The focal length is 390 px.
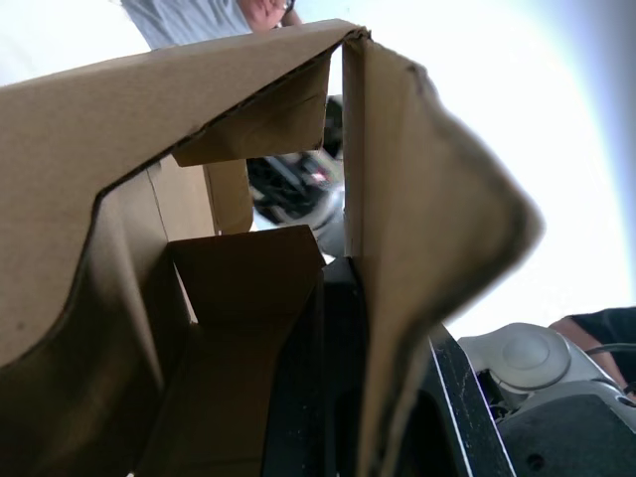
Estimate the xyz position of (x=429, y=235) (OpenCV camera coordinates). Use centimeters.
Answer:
(1.7, 0.0, 6.1)

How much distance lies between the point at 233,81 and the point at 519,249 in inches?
1.71

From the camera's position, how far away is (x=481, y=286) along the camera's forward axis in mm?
52

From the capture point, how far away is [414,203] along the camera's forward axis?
6.4cm

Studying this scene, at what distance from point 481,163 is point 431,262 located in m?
0.016

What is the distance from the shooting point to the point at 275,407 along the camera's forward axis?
6.2 cm

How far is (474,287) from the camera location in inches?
2.03

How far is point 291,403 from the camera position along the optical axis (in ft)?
0.205

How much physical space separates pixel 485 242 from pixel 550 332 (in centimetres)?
31.3

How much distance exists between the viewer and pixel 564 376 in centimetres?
27.3

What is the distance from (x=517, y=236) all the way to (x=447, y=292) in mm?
12

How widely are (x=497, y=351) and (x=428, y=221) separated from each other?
0.294 metres

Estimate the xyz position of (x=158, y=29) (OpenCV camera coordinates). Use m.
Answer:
(-0.325, -0.423, 0.787)

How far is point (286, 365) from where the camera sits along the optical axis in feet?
0.217

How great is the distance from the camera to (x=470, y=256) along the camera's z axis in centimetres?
5.1

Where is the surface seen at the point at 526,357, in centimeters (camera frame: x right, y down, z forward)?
(15.8, 9.1, 29.4)

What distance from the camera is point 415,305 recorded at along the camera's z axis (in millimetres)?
61

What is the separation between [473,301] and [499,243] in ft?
0.036
